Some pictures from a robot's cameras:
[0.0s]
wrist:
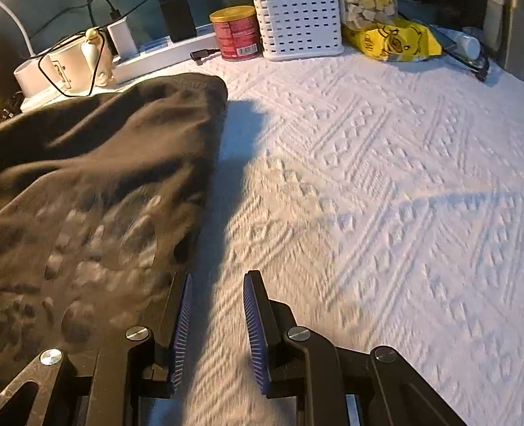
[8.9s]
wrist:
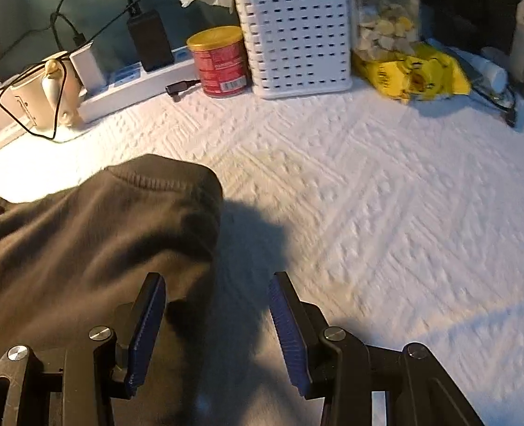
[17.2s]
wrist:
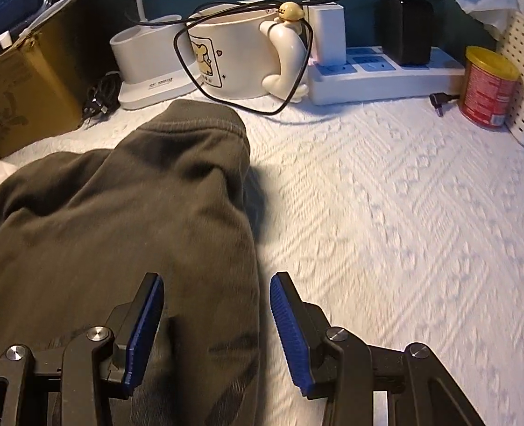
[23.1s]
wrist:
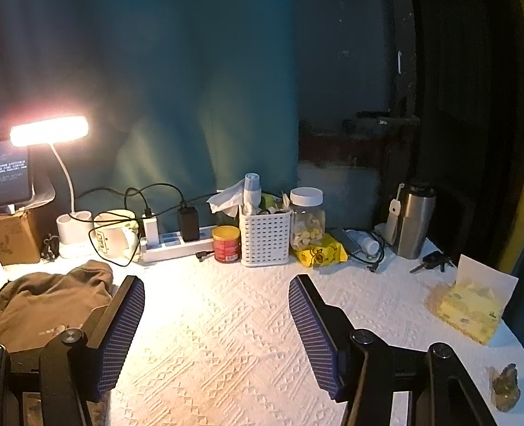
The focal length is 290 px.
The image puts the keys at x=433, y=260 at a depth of 55.3 centimeters.
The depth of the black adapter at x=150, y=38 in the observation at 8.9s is 25.7 centimeters.
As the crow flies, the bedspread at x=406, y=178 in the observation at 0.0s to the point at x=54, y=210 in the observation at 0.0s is 24.6 centimeters.
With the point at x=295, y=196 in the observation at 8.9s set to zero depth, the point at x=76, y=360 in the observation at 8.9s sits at -13.0 centimeters.
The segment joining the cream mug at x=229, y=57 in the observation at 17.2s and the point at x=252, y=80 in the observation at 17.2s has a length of 3.2 centimeters.
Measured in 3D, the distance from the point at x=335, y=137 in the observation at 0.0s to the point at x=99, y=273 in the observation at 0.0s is 18.7 centimeters.
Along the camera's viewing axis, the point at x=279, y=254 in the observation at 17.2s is 16.0 centimeters out.
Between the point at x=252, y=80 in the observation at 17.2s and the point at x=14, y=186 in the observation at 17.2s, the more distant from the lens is the point at x=252, y=80 in the observation at 17.2s.
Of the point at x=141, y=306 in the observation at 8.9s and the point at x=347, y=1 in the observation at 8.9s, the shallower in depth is the point at x=141, y=306 in the observation at 8.9s.
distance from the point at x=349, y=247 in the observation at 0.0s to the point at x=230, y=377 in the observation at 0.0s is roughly 9.2 centimeters
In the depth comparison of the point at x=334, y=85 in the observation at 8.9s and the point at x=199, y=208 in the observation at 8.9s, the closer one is the point at x=199, y=208 in the observation at 8.9s.
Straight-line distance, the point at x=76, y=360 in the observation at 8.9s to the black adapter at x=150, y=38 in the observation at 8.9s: 31.5 centimeters.
